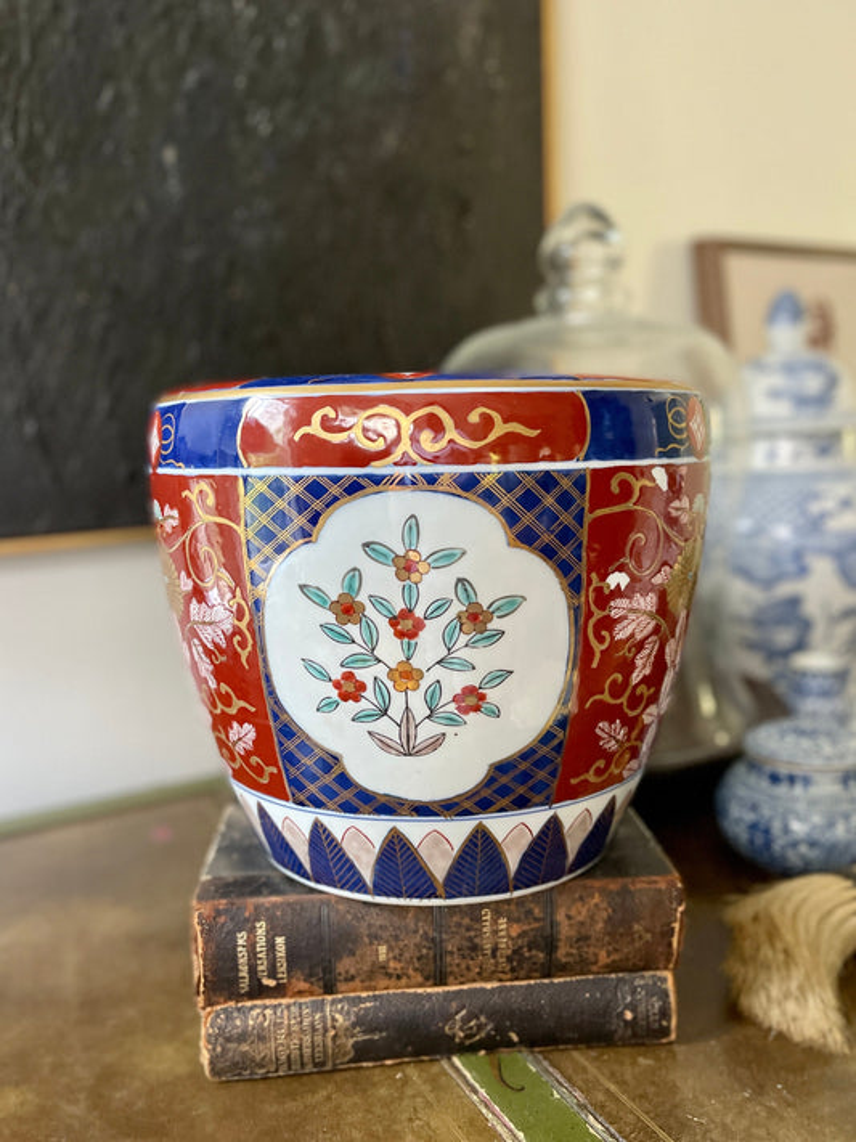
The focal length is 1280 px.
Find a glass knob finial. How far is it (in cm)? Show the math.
Position in the image: (578, 259)
Edge pixels: (558, 312), (599, 208)
Apparent size = √((599 − 558)² + (312 − 208)²) = 112 px
Real size ≈ 7.7 cm
Depth = focal length × real size / apparent size = 1280 × 7.7 / 112 = 88.0 cm
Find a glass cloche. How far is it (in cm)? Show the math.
Position in the image: (659, 354)
Edge pixels: (562, 214), (736, 749)
Apparent size = √((736 − 562)² + (749 − 214)²) = 563 px
Real size ≈ 38.8 cm
Depth = focal length × real size / apparent size = 1280 × 38.8 / 563 = 88.2 cm
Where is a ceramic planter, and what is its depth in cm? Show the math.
Position in the image: (431, 611)
Edge pixels: (281, 379), (590, 861)
Apparent size = √((590 − 281)² + (861 − 379)²) = 573 px
Real size ≈ 24.2 cm
Depth = focal length × real size / apparent size = 1280 × 24.2 / 573 = 54.1 cm
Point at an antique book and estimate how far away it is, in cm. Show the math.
Position in the image: (424, 940)
Edge pixels: (193, 935), (680, 916)
Apparent size = √((680 − 193)² + (935 − 916)²) = 487 px
Real size ≈ 22.3 cm
Depth = focal length × real size / apparent size = 1280 × 22.3 / 487 = 58.6 cm
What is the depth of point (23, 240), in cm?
81.8
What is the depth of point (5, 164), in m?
0.805
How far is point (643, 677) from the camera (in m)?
0.576
